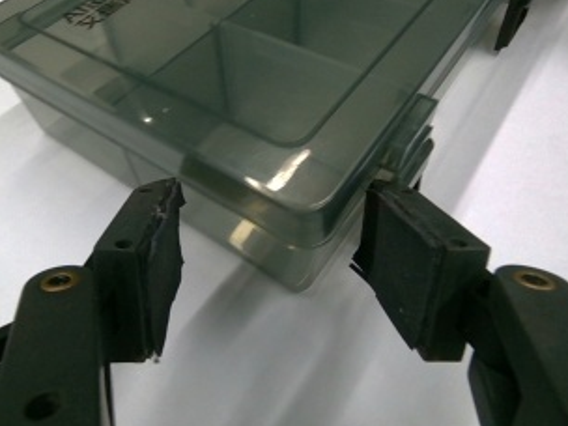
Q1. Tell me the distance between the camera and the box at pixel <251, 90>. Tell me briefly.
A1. 97 millimeters.

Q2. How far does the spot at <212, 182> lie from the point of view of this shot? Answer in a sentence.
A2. The spot at <212, 182> sits about 88 millimeters away.

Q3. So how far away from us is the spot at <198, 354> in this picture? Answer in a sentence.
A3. The camera is 109 millimeters from the spot at <198, 354>.

